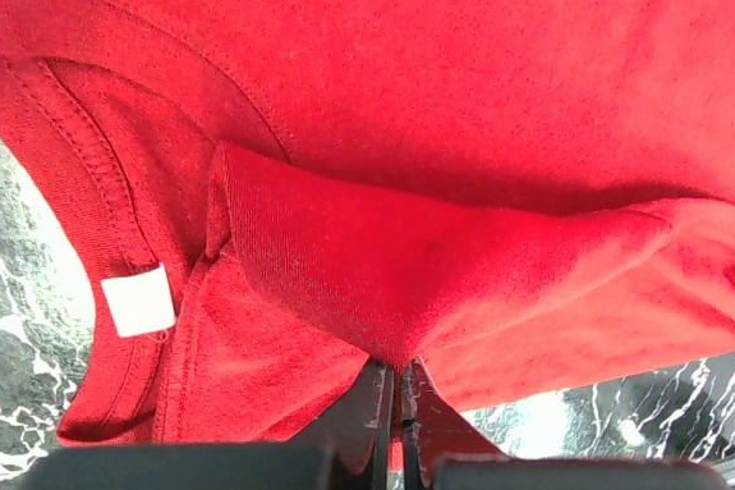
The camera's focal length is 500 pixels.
I'd like to know the width of the small white neck tag @ (x=138, y=298).
My estimate is 0.9 inches.
How far back from the lens is the small white neck tag @ (x=138, y=298)?
About 7.1 inches.
